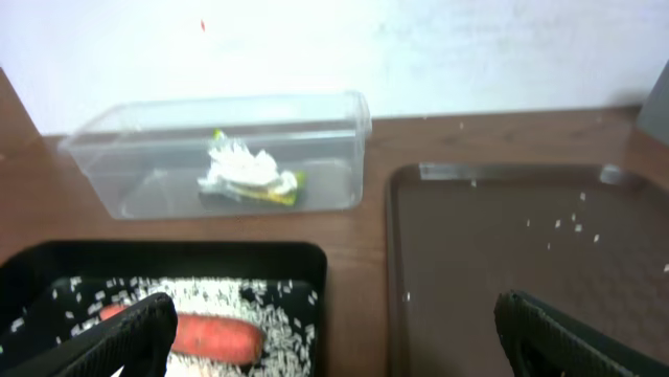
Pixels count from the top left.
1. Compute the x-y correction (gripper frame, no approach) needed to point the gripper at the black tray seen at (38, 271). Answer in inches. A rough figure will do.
In the end effector's frame, pointing the fingers straight at the black tray seen at (38, 271) calls for a shift of 11 in left and 5 in down.
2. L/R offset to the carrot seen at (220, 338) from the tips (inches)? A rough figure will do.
Seen from the wrist camera, the carrot seen at (220, 338) is offset from the fingertips by 3 in left.
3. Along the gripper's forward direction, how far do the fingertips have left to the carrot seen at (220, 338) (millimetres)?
The fingertips would draw even with the carrot seen at (220, 338) after a forward move of 90 mm.
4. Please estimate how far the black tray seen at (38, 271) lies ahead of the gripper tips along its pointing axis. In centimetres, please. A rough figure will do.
The axial distance from the jaws to the black tray seen at (38, 271) is 17 cm.
